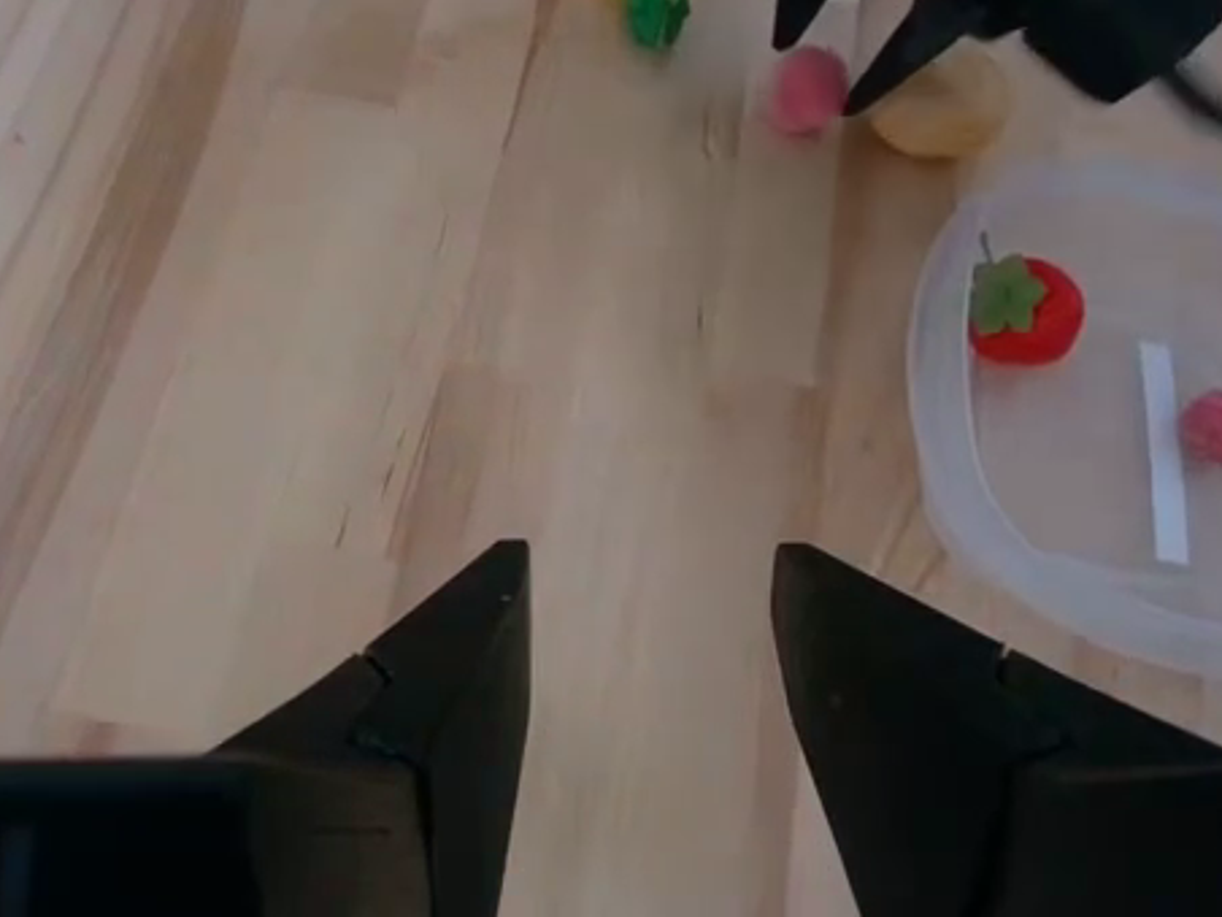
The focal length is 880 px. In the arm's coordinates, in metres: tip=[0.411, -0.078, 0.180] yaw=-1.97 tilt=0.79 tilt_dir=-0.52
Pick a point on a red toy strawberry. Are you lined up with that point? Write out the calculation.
Red toy strawberry: at (1028, 298)
Where the gripper would land if it went straight down: (542, 742)
Gap right in the picture ≈ 0.166 m
Gap up in the picture ≈ 0.144 m
Picture right, in the arm's axes = (cos(yaw), sin(yaw)) = (cos(-1.97), sin(-1.97)) = (-0.389, -0.921)
Picture up, in the arm's axes = (-sin(yaw), cos(yaw)) = (0.921, -0.389)
Move = gap right · picture right + gap up · picture up = 0.166 · (-0.389, -0.921) + 0.144 · (0.921, -0.389) = (0.068, -0.209) m
New position = tip + move = (0.411, -0.078) + (0.068, -0.209) = (0.479, -0.287) m
Distance to move = √(0.068² + (-0.209)²) = 0.220 m
Lined up (within 0.02 m)? 0.220 ≥ 0.02, so no
